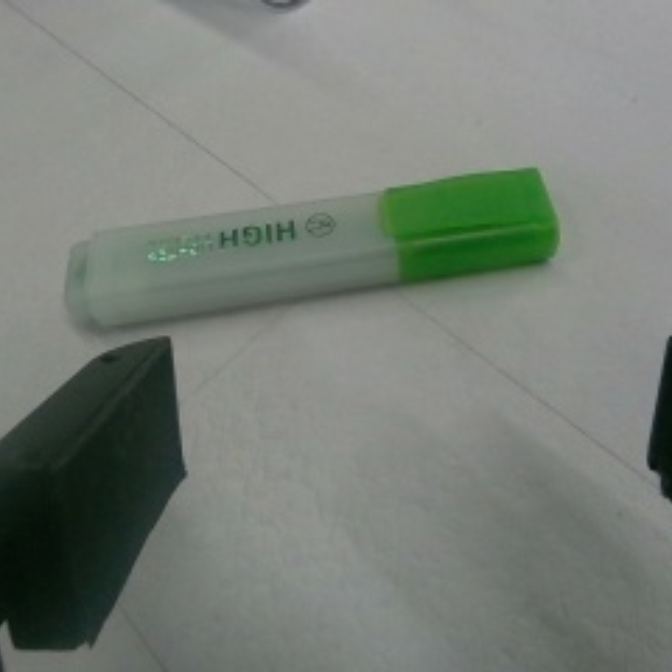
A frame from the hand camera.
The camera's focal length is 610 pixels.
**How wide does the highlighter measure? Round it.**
Around 1 inch.

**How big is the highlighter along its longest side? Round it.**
Around 5 inches.

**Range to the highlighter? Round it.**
Around 6 inches.

